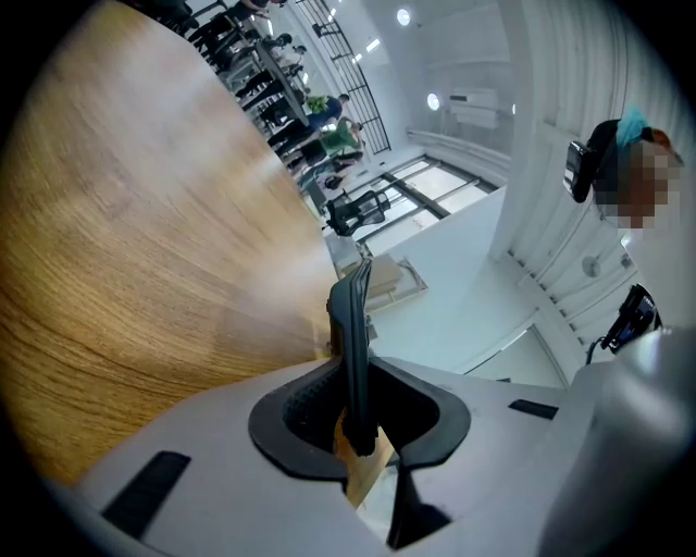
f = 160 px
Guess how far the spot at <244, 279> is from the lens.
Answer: The depth is 0.5ft.
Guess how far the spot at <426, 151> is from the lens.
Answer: The depth is 15.9ft.
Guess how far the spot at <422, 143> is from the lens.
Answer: The depth is 15.9ft.
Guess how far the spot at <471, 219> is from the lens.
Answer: The depth is 9.0ft.
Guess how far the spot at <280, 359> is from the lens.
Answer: The depth is 0.5ft.
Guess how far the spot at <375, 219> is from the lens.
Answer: The depth is 7.5ft.
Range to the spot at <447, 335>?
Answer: Somewhere near 6.7ft.
